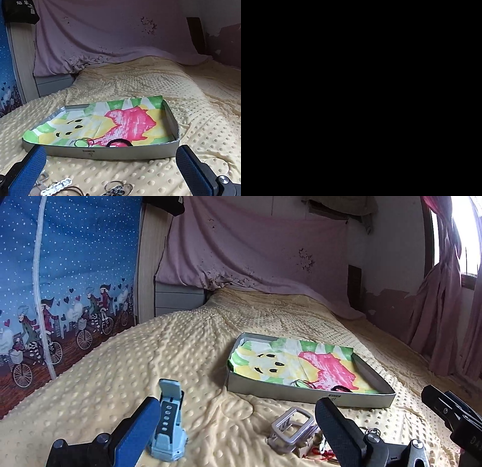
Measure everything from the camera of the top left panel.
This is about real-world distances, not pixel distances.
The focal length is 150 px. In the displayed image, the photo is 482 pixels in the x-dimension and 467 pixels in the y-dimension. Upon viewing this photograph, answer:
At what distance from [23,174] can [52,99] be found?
2.100 feet

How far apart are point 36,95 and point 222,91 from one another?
62.70 inches

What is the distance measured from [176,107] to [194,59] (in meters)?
1.044

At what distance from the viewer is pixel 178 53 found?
140.3 cm

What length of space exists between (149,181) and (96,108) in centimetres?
33.4

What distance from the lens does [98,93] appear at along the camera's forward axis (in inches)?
26.98

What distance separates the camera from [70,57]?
4.526ft

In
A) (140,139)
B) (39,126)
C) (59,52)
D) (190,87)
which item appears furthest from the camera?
(59,52)

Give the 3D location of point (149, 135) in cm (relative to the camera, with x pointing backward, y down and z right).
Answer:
(-33.2, 8.3, 6.5)

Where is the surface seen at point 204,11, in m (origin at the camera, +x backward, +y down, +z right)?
(-1.353, -0.975, 0.961)

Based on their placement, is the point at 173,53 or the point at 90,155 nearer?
the point at 90,155

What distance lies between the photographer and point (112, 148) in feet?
0.824

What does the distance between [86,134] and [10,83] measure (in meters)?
1.033

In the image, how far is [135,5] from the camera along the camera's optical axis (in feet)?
4.938

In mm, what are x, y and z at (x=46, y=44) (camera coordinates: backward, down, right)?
(-1423, -573, -774)

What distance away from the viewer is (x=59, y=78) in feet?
4.567

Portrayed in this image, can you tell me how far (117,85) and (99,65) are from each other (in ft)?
2.066

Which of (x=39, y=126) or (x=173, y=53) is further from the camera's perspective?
(x=173, y=53)

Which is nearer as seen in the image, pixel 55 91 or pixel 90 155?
pixel 90 155

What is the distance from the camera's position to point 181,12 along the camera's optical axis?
1454 millimetres

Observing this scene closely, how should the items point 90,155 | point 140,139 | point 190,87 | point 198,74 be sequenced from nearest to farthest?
point 90,155, point 140,139, point 190,87, point 198,74

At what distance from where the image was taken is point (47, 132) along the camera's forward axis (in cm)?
38.8

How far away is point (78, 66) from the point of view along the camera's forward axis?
1.362 meters
